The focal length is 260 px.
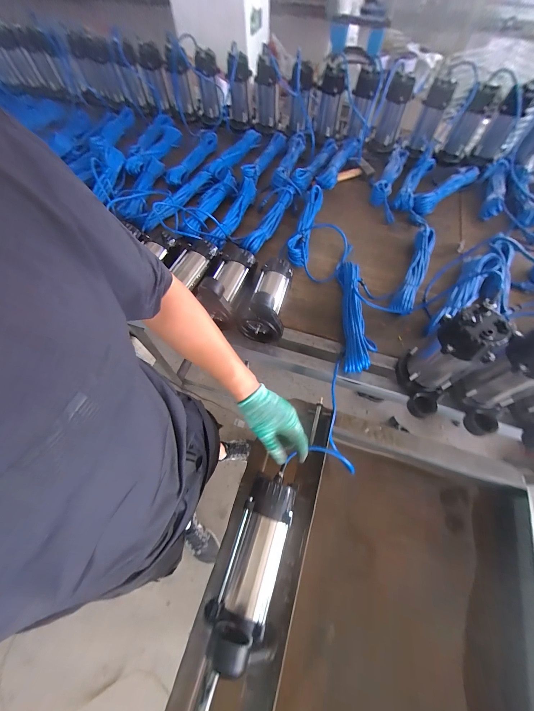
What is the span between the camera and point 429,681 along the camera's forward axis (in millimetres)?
513

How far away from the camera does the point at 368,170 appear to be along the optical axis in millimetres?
1026

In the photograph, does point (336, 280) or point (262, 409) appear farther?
point (336, 280)

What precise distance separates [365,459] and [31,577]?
0.756 m

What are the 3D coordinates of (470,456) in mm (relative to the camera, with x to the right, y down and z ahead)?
(451, 225, 570)

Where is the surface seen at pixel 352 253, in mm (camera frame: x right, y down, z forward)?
(292, -349, 878)

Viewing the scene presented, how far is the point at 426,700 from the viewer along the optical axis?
49.6cm

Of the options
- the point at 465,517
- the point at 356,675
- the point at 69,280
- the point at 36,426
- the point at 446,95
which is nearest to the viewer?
the point at 36,426

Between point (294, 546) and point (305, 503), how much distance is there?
77 mm

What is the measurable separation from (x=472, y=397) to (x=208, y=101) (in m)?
1.470

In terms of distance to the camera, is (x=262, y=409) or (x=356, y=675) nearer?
(x=262, y=409)

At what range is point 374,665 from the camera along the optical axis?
21.21 inches

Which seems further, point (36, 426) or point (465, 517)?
point (465, 517)

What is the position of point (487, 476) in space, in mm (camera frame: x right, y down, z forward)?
(479, 264, 559)

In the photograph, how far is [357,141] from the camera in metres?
1.051

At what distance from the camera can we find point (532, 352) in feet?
1.497

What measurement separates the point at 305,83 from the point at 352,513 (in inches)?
60.63

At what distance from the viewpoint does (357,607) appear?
610 millimetres

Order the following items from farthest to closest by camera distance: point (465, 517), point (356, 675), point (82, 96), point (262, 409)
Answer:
1. point (82, 96)
2. point (465, 517)
3. point (356, 675)
4. point (262, 409)

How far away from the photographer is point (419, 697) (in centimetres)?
50.0

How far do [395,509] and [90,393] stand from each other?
32.13 inches

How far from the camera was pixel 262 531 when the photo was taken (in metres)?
0.440

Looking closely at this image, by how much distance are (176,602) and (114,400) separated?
129.2 cm
